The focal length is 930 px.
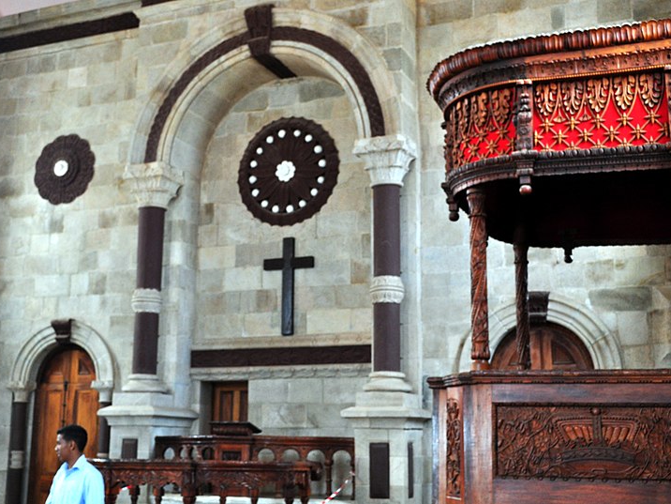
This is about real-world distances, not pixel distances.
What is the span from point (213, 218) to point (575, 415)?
7.52 m

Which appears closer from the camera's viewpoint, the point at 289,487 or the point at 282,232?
the point at 289,487

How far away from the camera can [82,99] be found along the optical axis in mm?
12237

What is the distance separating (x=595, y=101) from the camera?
17.0 ft

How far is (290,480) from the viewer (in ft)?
27.8

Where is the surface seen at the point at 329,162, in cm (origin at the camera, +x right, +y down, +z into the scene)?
(-7, -105, 1095)

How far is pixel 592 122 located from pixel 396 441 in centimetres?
488

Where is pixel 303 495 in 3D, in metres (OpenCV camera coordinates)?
(-0.30, 2.22, 8.51)

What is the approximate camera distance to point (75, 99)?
1229 cm

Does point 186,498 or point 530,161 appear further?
point 186,498

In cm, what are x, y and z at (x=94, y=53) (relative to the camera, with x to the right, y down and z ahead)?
(-320, -262, 1229)

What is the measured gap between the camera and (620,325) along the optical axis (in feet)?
30.2

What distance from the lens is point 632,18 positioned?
31.6 ft

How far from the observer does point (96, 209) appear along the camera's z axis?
38.9ft

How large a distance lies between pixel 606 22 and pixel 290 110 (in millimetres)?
3797

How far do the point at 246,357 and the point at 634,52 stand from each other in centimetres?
686

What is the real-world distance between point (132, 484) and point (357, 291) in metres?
3.32

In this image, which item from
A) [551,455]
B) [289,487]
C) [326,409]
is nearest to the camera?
[551,455]

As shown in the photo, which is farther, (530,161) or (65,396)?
(65,396)

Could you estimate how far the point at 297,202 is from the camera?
11058 millimetres

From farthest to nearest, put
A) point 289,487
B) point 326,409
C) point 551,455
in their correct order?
point 326,409
point 289,487
point 551,455

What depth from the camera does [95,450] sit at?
1133 centimetres

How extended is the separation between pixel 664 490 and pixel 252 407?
6.81m
